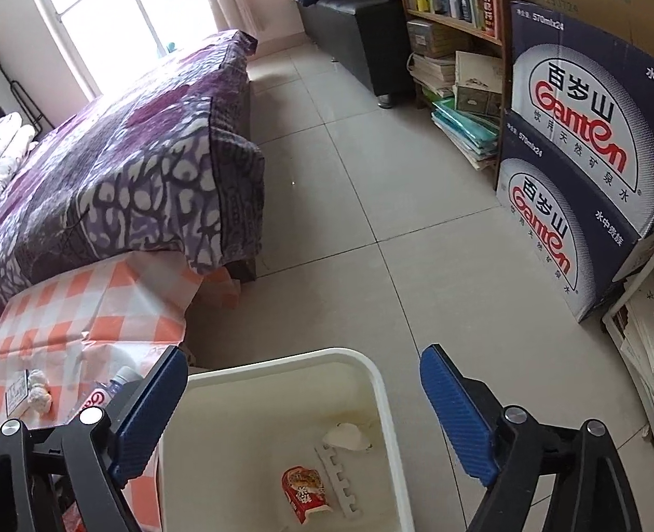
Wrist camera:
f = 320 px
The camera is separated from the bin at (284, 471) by 39.4 cm.
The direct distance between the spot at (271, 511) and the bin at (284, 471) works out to 7.1 cm.
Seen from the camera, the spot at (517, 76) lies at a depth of 43.7 cm.
